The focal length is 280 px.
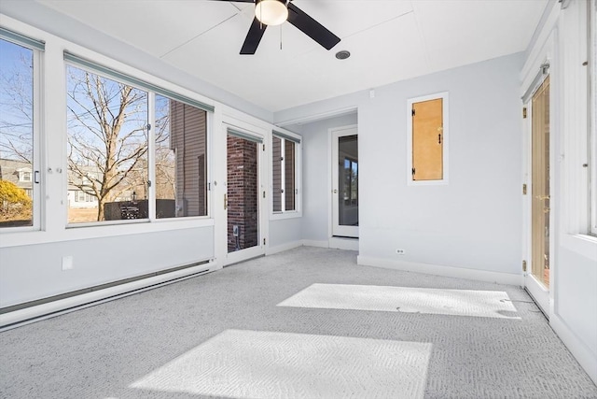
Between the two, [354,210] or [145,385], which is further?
[354,210]

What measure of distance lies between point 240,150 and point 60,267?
117 inches

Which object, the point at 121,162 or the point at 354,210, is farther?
the point at 354,210

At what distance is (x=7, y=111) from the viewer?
2264 mm

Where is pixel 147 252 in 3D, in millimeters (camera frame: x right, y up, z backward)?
(-1715, -605, -3131)

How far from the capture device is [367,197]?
4191mm

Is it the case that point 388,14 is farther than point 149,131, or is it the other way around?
point 149,131

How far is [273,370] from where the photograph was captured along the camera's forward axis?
161cm

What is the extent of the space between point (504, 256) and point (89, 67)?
4880mm

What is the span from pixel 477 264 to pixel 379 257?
1.22 metres

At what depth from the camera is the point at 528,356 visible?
68.6 inches

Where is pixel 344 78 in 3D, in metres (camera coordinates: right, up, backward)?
(0.65, 1.69, -3.87)

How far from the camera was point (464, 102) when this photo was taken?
345 cm

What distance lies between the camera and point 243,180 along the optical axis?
4.84m

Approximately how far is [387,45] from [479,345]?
293 cm

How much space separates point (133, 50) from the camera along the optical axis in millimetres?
3045

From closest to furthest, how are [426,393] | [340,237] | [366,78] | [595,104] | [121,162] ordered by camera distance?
[426,393], [595,104], [121,162], [366,78], [340,237]

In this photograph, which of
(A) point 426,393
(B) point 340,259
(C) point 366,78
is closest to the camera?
(A) point 426,393

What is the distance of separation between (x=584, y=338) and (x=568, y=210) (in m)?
0.82

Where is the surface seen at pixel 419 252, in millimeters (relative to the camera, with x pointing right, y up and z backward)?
(1658, -730, -3775)

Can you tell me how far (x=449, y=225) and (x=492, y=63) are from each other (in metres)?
2.02

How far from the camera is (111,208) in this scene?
2.93m

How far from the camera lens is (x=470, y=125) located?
3402mm
